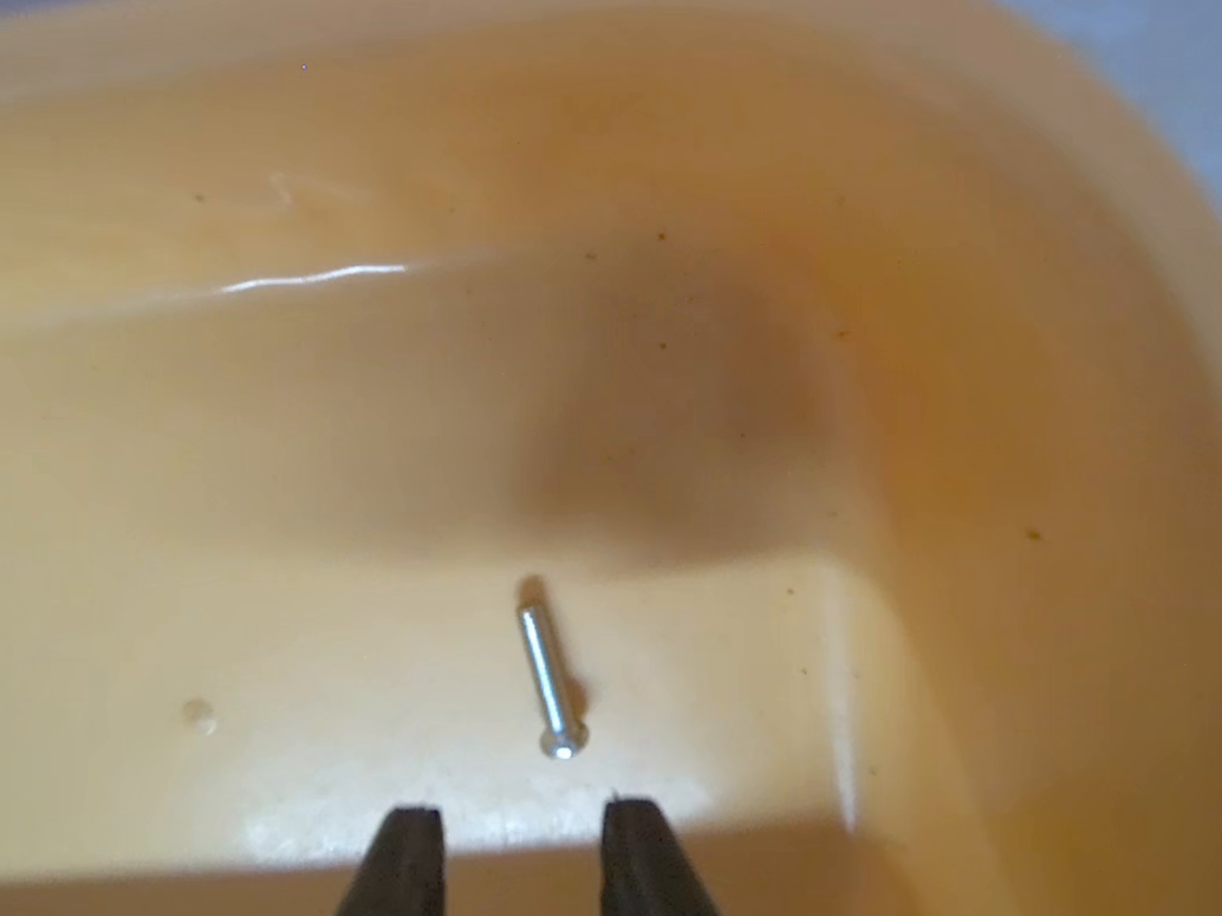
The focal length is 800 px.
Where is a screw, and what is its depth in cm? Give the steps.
Position in the image: (563, 739)
Edge pixels: (520, 597), (570, 758)
Size in pixels = √((570 - 520)² + (758 - 597)²) = 169 px
Real size ≈ 2.7 cm
Depth = focal length · real size / size in pixels = 800 · 2.7 / 169 = 12.8 cm
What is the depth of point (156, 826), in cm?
13.9
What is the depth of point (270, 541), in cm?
12.9
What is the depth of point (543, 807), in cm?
13.2
